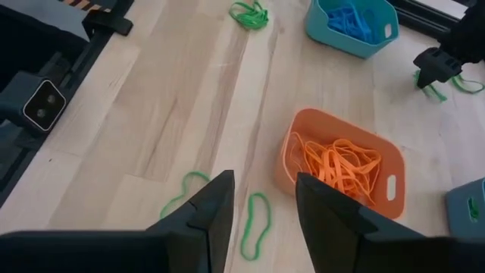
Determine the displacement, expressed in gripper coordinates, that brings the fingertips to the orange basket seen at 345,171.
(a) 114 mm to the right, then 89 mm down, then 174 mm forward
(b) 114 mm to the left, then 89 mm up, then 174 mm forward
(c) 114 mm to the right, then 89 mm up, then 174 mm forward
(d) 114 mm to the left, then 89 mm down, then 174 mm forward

a

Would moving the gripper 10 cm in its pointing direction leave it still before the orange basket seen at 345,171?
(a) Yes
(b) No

a

